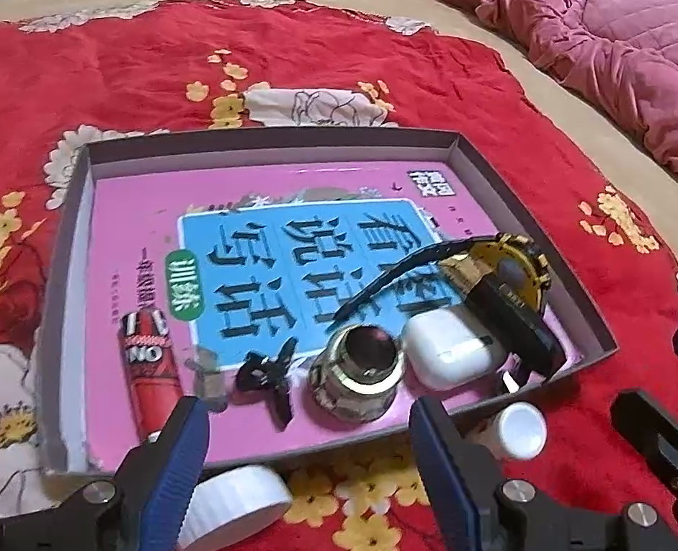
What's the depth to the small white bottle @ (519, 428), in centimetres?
17.9
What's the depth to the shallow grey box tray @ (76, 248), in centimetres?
22.5
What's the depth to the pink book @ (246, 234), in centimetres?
27.1
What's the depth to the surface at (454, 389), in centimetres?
22.5
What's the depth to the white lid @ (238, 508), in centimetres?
13.6
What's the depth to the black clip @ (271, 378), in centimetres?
19.5
